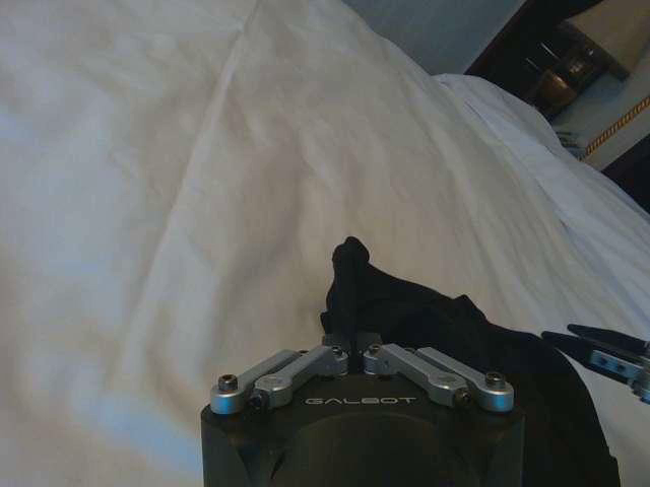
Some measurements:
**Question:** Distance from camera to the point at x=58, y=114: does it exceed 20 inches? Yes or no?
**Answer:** no

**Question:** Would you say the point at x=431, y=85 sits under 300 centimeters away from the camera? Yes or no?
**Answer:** yes

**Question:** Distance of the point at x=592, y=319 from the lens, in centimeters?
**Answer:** 59.1

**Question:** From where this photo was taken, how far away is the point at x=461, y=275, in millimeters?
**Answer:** 438

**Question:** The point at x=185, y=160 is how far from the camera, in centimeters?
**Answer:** 28.5

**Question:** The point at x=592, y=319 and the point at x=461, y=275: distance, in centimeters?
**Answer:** 30.2

